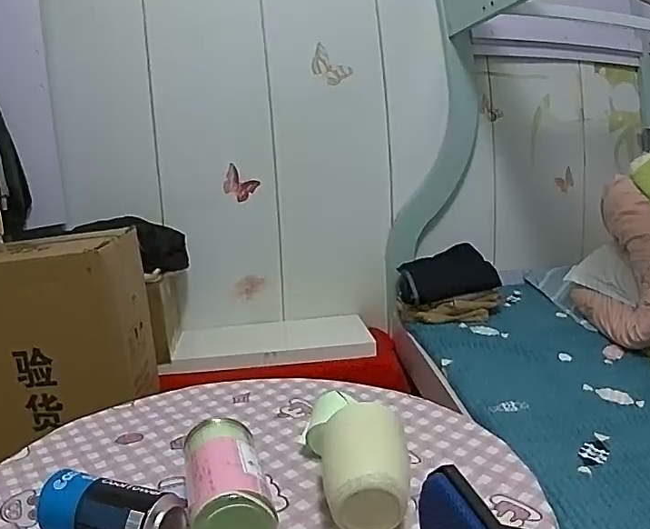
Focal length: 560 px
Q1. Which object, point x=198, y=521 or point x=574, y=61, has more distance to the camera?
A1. point x=574, y=61

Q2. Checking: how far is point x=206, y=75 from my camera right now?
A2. 1.79 m

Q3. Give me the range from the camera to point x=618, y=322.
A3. 1.48 m

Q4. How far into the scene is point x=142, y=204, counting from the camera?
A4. 1.84 m

